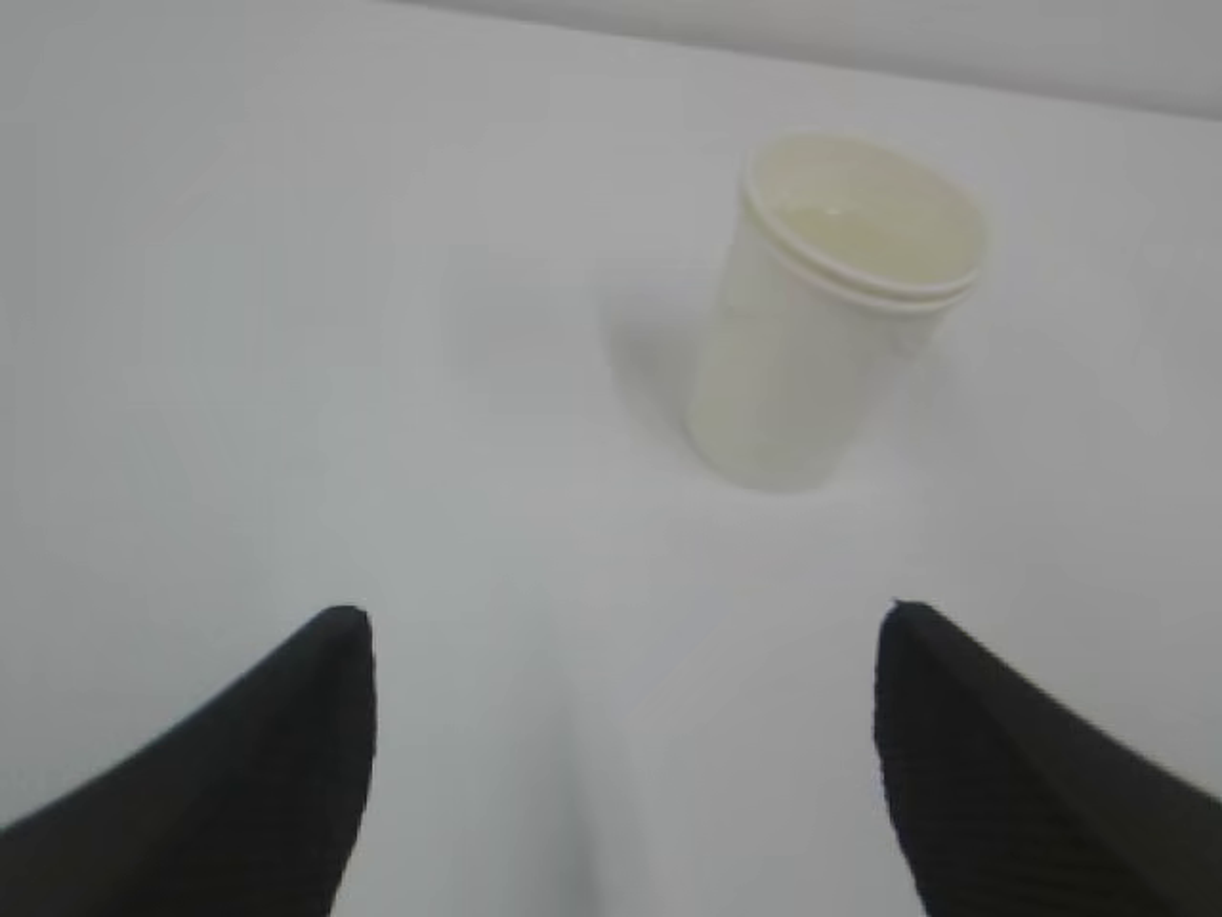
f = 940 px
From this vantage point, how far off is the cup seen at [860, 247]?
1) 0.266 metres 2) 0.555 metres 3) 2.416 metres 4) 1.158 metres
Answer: 1
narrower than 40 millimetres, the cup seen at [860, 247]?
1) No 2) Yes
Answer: 1
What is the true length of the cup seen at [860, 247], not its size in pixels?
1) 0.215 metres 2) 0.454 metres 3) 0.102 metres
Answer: 3
